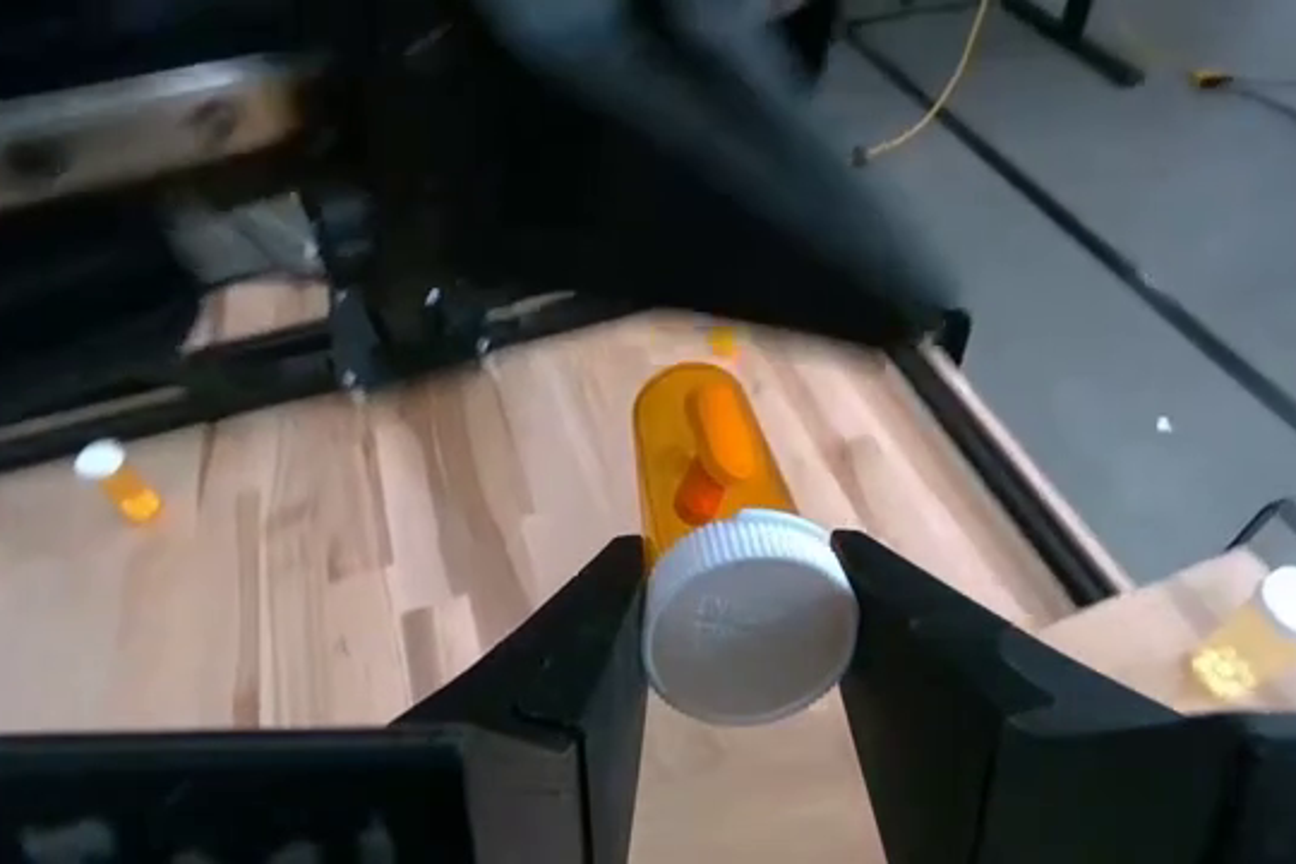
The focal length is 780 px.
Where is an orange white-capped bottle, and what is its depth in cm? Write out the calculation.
Position in the image: (104, 466)
Edge pixels: (84, 447), (159, 511)
Size in pixels = √((159 − 84)² + (511 − 447)²) = 99 px
Physical size ≈ 6.5 cm
Depth = focal length × physical size / size in pixels = 780 × 6.5 / 99 = 51.2 cm
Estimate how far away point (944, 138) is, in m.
2.487
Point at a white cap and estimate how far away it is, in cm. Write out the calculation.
Position in the image: (747, 603)
Edge pixels: (704, 526), (784, 714)
Size in pixels = √((784 − 704)² + (714 − 526)²) = 204 px
Physical size ≈ 2.5 cm
Depth = focal length × physical size / size in pixels = 780 × 2.5 / 204 = 9.6 cm
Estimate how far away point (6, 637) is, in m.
0.493
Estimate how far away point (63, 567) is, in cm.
52.6
